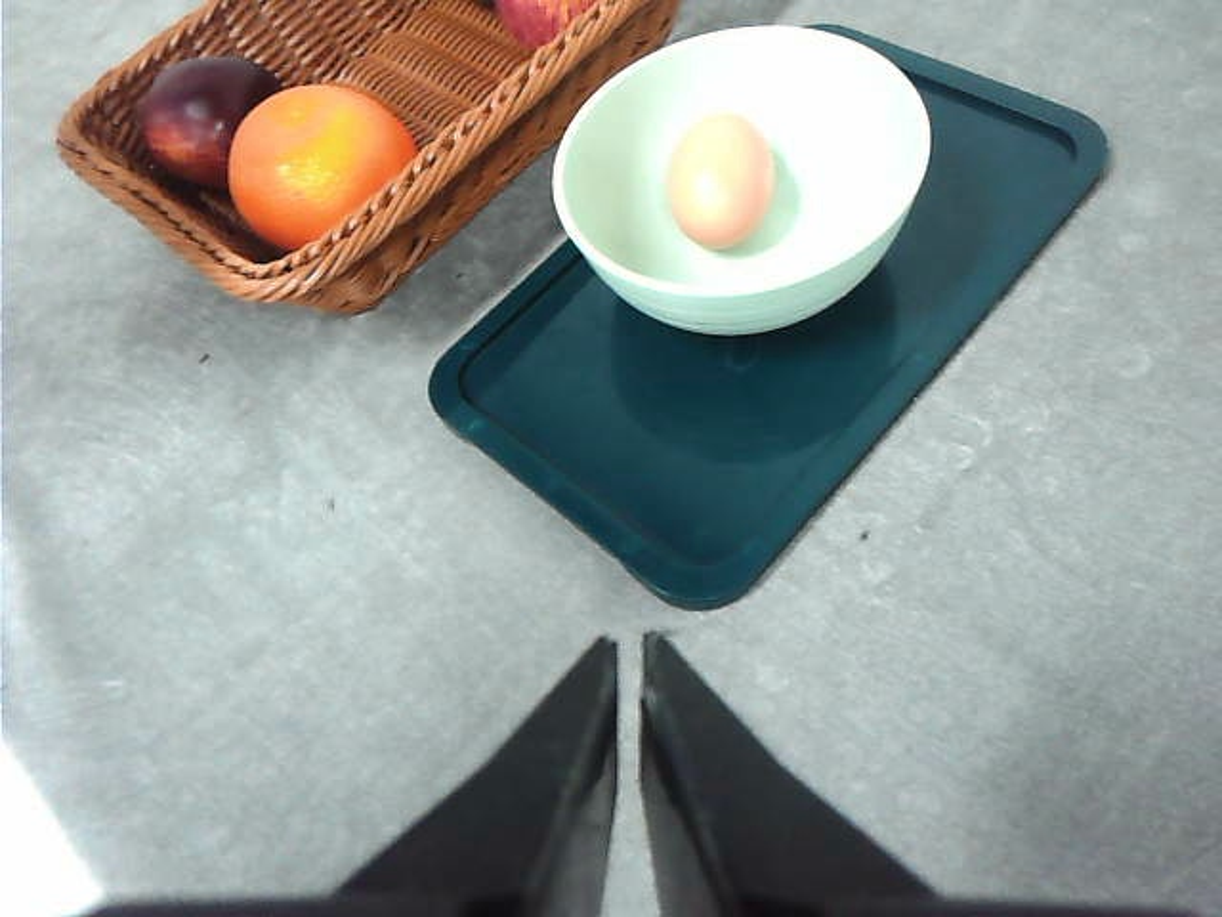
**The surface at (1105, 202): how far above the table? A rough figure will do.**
0.00 metres

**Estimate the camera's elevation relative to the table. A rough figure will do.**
0.28 metres

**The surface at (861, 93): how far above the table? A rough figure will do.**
0.05 metres

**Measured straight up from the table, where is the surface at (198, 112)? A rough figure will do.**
0.07 metres

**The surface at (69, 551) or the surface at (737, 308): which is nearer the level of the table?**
the surface at (69, 551)

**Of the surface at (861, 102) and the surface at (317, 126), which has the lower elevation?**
the surface at (861, 102)

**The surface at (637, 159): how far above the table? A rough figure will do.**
0.04 metres

